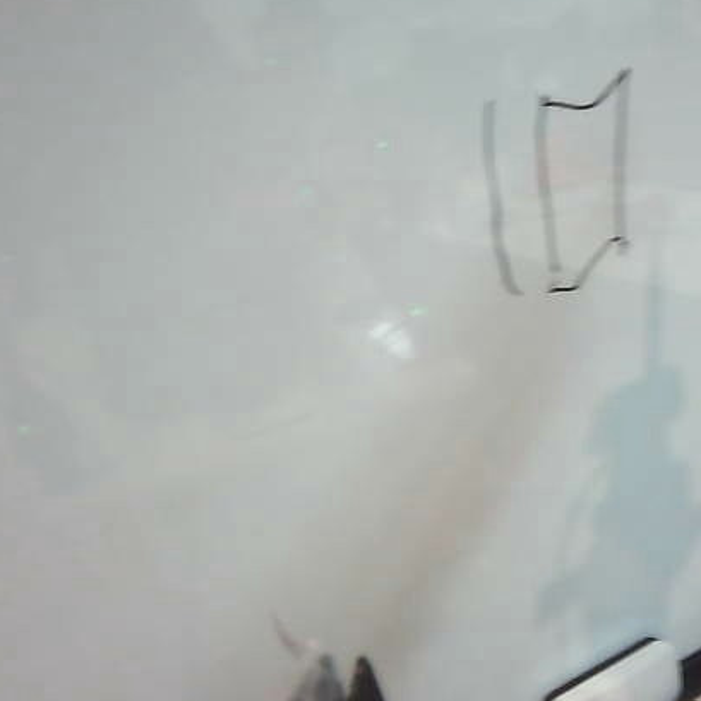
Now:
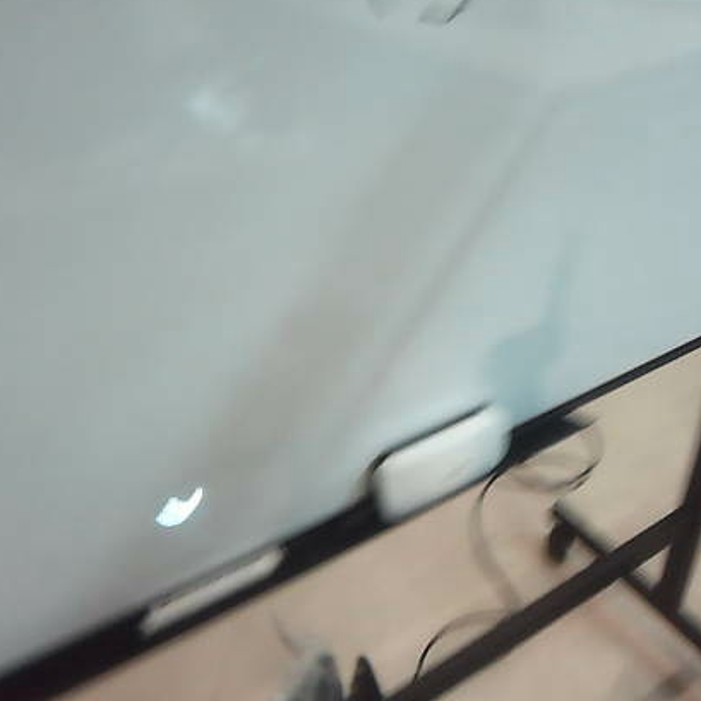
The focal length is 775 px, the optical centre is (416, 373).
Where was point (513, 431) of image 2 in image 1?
[687, 661]
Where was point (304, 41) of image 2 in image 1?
[447, 330]
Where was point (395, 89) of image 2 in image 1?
[528, 354]
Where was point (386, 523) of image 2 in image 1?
out of view
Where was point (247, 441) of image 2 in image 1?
[417, 686]
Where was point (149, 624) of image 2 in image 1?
out of view
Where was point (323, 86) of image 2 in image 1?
[465, 362]
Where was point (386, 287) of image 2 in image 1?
[538, 525]
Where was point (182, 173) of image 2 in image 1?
[352, 448]
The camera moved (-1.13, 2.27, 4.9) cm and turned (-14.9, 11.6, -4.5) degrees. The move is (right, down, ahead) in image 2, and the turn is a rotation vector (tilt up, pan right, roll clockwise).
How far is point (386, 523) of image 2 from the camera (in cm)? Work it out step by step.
In image 1: out of view, so can't triangulate
Estimated depth ≈ 66.2 cm
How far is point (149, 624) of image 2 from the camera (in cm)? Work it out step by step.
In image 1: out of view, so can't triangulate
Estimated depth ≈ 57.6 cm
